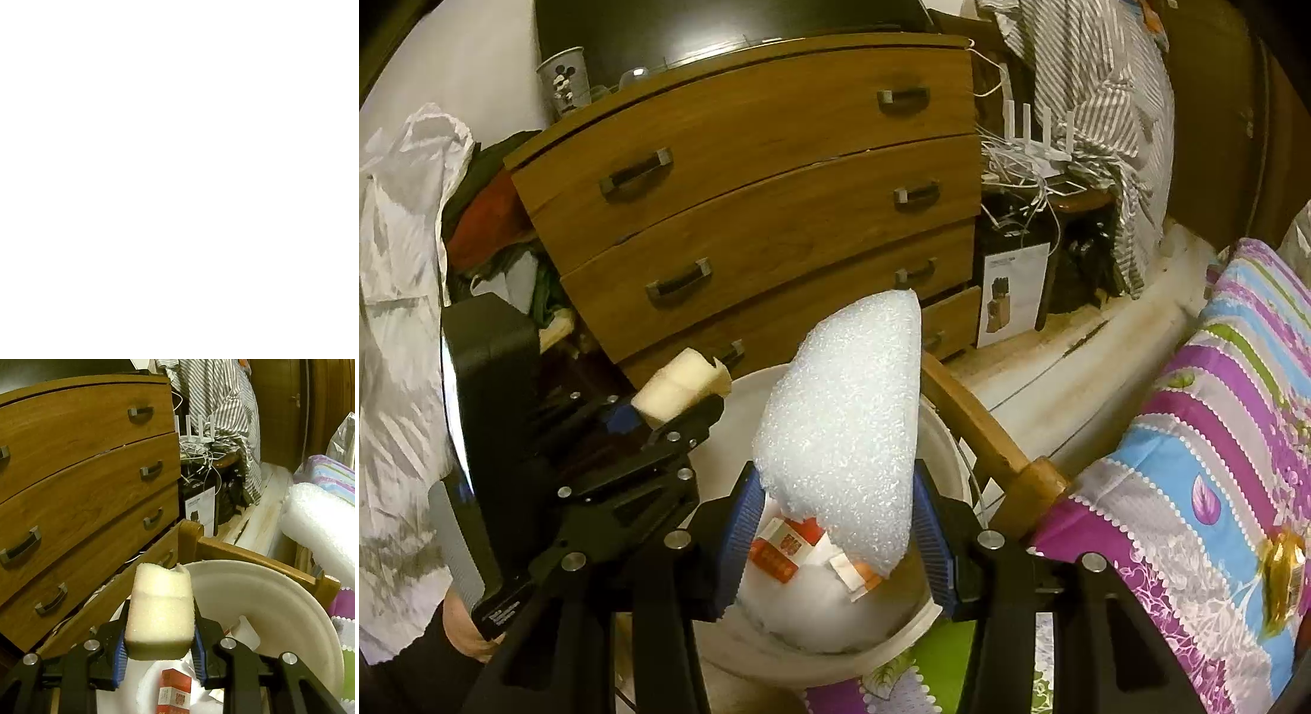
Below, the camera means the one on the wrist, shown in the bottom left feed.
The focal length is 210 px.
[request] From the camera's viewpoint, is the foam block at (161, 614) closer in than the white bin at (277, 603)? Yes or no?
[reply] Yes.
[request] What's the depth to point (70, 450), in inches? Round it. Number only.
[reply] 15
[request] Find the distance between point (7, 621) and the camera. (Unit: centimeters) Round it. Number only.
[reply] 33
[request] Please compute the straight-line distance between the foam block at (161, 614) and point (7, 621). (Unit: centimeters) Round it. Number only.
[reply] 49
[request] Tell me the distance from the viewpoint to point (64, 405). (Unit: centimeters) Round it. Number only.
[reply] 33
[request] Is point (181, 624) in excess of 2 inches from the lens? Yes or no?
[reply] Yes.
